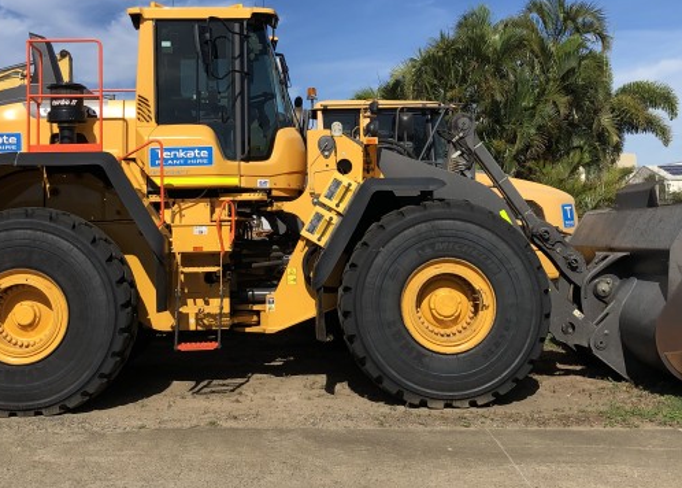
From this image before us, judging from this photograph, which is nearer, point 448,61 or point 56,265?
point 56,265

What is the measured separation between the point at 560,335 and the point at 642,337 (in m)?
0.64

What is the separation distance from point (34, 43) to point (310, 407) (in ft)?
12.2

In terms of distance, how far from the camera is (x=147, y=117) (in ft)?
19.8

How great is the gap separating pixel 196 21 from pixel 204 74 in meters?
0.46

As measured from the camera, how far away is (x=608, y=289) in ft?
21.2

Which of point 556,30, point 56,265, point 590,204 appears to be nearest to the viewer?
point 56,265

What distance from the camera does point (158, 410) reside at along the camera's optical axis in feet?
19.4

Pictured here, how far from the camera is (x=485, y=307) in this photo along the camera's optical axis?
5.92m

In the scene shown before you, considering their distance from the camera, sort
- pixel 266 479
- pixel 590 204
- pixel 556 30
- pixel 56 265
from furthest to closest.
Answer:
pixel 556 30
pixel 590 204
pixel 56 265
pixel 266 479

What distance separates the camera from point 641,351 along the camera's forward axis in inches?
240

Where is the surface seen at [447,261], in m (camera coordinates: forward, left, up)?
(5.89, -0.84, -0.13)

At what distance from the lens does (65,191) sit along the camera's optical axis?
6321 mm

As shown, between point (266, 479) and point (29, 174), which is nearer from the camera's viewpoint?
point (266, 479)

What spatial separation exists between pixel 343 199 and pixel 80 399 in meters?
2.57

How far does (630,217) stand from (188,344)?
4.15 m

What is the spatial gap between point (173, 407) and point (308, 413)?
1104 mm

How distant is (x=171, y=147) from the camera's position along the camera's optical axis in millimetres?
5941

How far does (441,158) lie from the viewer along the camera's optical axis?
383 inches

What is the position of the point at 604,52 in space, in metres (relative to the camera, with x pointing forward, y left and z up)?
(21.47, -7.73, 5.62)

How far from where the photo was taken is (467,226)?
5.88 metres

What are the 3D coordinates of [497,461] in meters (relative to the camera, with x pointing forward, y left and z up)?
(4.80, -0.98, -1.35)

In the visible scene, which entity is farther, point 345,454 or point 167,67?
point 167,67
